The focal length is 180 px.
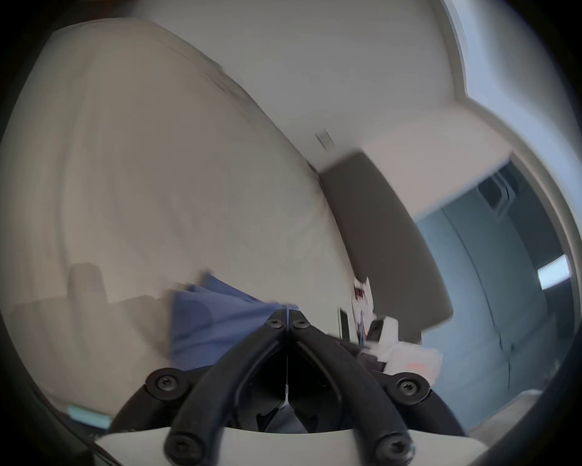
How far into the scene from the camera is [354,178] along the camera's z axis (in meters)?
1.366

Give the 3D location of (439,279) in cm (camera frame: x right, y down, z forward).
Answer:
(83.7, 26.2, 74.4)

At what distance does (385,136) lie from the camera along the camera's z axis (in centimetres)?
138.3

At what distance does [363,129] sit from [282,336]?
1708mm

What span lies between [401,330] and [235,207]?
102.8 cm

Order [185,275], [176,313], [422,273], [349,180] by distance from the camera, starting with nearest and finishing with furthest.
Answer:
[176,313] < [185,275] < [422,273] < [349,180]

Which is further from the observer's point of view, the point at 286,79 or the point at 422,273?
the point at 286,79

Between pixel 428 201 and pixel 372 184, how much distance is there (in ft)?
1.464

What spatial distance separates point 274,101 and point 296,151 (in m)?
0.458

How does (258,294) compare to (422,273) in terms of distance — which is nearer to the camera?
(258,294)

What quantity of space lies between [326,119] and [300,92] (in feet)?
1.028

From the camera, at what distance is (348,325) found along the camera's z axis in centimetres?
65.2

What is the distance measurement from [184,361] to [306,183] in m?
1.092

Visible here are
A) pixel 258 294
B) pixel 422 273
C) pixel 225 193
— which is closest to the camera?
pixel 258 294

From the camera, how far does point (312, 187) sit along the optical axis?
1.199 m

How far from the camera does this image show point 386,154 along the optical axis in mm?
1315

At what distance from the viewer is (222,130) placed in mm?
502

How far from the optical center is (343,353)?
0.061 m

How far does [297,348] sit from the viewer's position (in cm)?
7.2

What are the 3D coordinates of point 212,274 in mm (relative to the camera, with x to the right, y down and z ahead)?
(-129, 68, 266)

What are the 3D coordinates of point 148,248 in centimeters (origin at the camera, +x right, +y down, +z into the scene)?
(-19.4, 2.1, 18.8)

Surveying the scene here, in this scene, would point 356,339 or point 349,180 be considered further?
point 349,180

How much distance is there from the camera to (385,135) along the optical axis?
138.3cm
